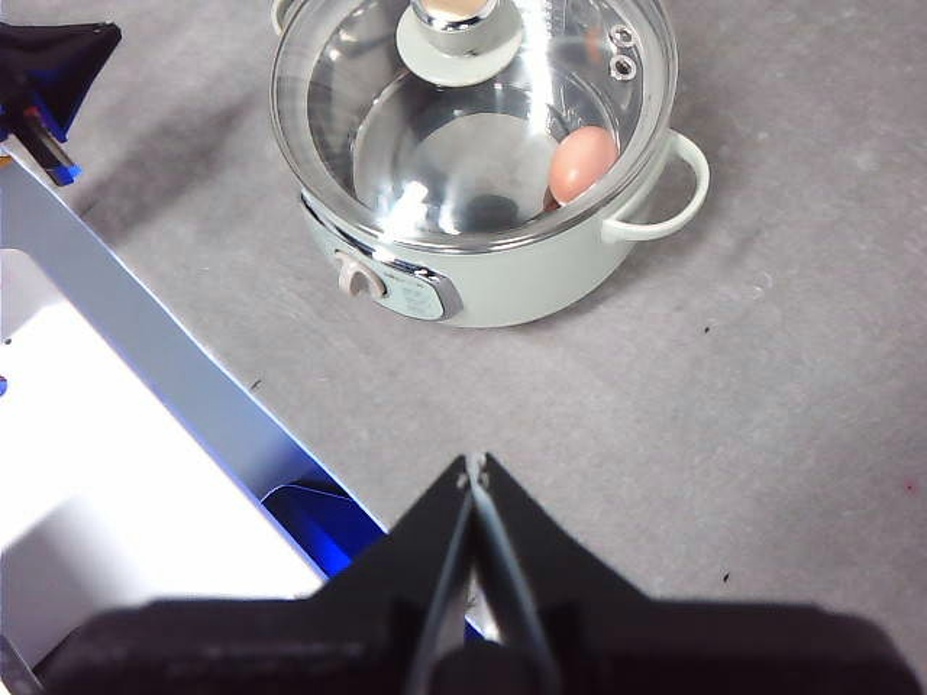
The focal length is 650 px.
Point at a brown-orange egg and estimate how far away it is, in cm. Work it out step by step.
Position in the image: (582, 162)
Edge pixels: (549, 192), (610, 130)
Span in the image = sqrt((610 - 549)**2 + (192 - 130)**2) = 87 px
Actual span ~ 5.7 cm
Depth = focal length * actual span / span in the image = 650 * 5.7 / 87 = 42.6 cm
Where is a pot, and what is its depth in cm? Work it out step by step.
Position in the image: (509, 277)
Edge pixels: (288, 164), (707, 164)
Span in the image = 707 - 288 = 419 px
Actual span ~ 24.5 cm
Depth = focal length * actual span / span in the image = 650 * 24.5 / 419 = 38.0 cm
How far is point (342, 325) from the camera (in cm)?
49.7
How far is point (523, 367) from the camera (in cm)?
47.4
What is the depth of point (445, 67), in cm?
35.6
